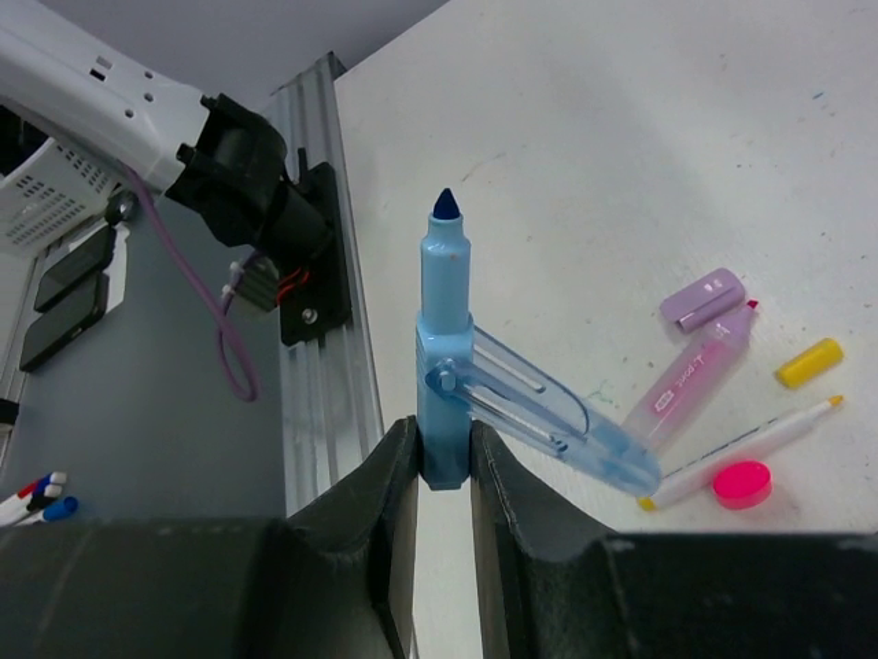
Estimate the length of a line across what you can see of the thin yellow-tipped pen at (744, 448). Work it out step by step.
Physical span ~ 11.3 cm
Edges: (638, 504), (843, 398)
Apparent span = sqrt((843 - 638)**2 + (504 - 398)**2) = 231 px
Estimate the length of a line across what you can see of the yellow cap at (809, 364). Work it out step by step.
Physical span ~ 3.3 cm
Edges: (781, 383), (839, 345)
Apparent span = sqrt((839 - 781)**2 + (383 - 345)**2) = 69 px
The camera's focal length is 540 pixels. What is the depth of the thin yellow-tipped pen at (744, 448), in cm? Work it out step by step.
Depth = focal length * physical span / apparent span = 540 * 11.3 / 231 = 26.4 cm
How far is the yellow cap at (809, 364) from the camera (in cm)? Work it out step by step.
Depth = focal length * physical span / apparent span = 540 * 3.3 / 69 = 25.8 cm
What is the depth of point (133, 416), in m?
0.539
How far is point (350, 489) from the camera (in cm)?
9.1
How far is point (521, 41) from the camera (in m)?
0.494
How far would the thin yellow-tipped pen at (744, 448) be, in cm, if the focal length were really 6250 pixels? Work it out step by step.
Depth = focal length * physical span / apparent span = 6250 * 11.3 / 231 = 305.7 cm
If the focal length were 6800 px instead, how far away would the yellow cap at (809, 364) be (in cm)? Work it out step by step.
Depth = focal length * physical span / apparent span = 6800 * 3.3 / 69 = 325.2 cm
